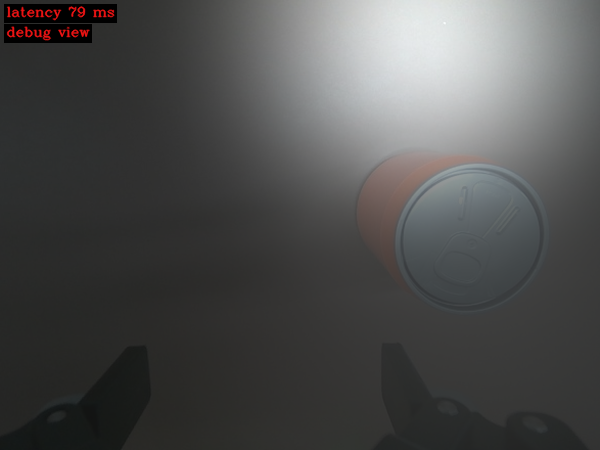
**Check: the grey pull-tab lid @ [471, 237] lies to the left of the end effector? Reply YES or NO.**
NO

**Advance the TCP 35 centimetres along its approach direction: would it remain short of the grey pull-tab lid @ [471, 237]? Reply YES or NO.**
NO

